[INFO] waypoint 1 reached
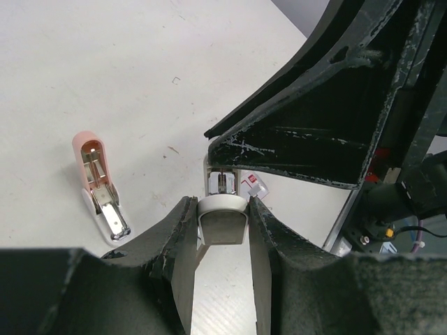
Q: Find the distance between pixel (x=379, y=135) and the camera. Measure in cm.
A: About 12.5cm from the camera.
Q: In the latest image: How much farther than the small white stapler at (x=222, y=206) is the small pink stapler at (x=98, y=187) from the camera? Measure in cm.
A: The small pink stapler at (x=98, y=187) sits 13.0cm further back.
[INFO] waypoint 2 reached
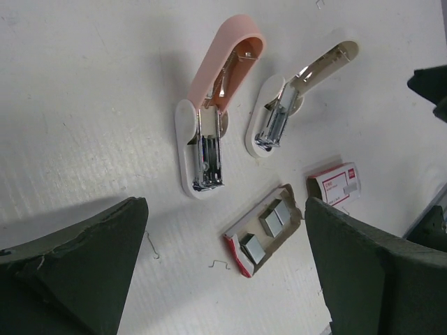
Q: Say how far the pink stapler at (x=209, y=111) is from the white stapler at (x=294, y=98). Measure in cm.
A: Close to 8.3cm.
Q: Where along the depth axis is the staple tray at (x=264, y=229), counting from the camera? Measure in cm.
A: Looks like 22.1cm.
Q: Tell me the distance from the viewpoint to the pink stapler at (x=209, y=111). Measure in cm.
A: I'd say 17.2cm.
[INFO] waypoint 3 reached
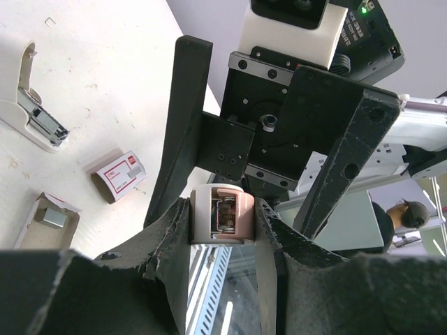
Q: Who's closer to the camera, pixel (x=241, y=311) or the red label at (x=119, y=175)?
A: The red label at (x=119, y=175) sits closer.
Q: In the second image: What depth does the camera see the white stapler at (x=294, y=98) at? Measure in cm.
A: It's roughly 21.9cm from the lens.
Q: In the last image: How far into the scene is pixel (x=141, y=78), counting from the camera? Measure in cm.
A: It's roughly 44.2cm from the lens.
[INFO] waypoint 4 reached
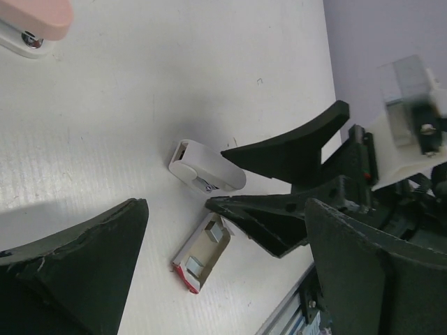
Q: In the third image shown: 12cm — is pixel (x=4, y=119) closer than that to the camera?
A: No.
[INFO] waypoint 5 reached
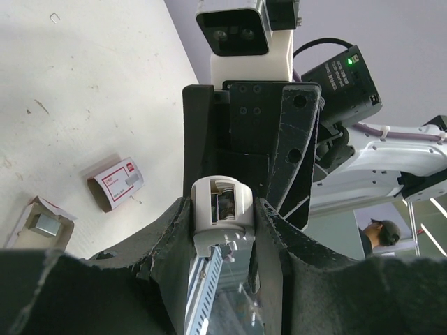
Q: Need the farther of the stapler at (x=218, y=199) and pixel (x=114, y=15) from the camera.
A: Pixel (x=114, y=15).
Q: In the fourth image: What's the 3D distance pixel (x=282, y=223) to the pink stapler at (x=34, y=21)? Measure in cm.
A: It comes to 20.3cm.
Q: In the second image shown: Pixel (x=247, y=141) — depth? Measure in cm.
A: Somewhere near 21.5cm.
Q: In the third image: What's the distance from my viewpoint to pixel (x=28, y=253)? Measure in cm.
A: 3.4cm, roughly.
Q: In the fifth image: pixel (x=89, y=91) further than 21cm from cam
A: Yes.
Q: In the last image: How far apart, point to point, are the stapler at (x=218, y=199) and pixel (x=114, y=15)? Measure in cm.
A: ~40.4cm
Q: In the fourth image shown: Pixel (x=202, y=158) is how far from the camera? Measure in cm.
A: About 23.4cm.
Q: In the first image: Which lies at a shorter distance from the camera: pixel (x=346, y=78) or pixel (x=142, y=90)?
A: The closer one is pixel (x=346, y=78).
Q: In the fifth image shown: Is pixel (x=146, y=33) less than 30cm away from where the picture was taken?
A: No.
